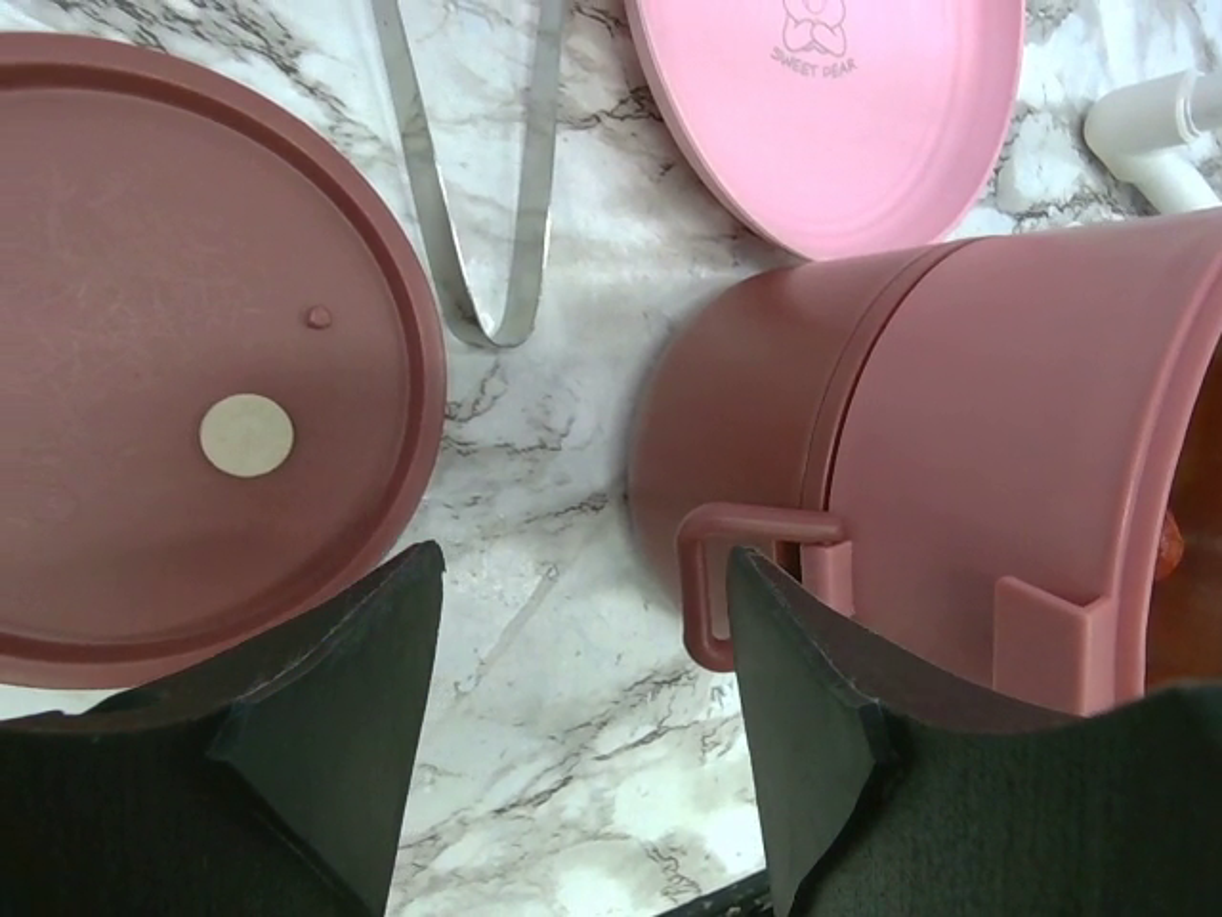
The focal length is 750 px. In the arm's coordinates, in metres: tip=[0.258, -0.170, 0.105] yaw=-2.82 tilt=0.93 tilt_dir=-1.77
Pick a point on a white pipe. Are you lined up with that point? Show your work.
White pipe: pixel (1138, 123)
Where the gripper would land if it went straight down: (427, 503)
Gap right in the image ≈ 0.351 m
Gap up in the image ≈ 0.164 m
Image right, in the arm's axes = (cos(yaw), sin(yaw)) = (cos(-2.82), sin(-2.82)) = (-0.949, -0.316)
Image up, in the arm's axes = (-sin(yaw), cos(yaw)) = (0.316, -0.949)
Move = gap right · image right + gap up · image up = 0.351 · (-0.949, -0.316) + 0.164 · (0.316, -0.949) = (-0.281, -0.267) m
Goal = tip + move = (0.258, -0.170) + (-0.281, -0.267) = (-0.023, -0.437) m
Length of the move = √((-0.281)² + (-0.267)²) = 0.388 m
Lined up (within 0.02 m)? 0.388 ≥ 0.02, so no
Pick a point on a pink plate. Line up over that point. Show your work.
Pink plate: pixel (846, 123)
Where the gripper would land if it went straight down: (427, 503)
Gap right in the image ≈ 0.171 m
Gap up in the image ≈ 0.139 m
Image right, in the arm's axes = (cos(yaw), sin(yaw)) = (cos(-2.82), sin(-2.82)) = (-0.949, -0.316)
Image up, in the arm's axes = (-sin(yaw), cos(yaw)) = (0.316, -0.949)
Move = gap right · image right + gap up · image up = 0.171 · (-0.949, -0.316) + 0.139 · (0.316, -0.949) = (-0.118, -0.186) m
Goal = tip + move = (0.258, -0.170) + (-0.118, -0.186) = (0.140, -0.356) m
Length of the move = √((-0.118)² + (-0.186)²) = 0.220 m
Lined up before the move (within 0.02 m)? 0.220 ≥ 0.02, so no
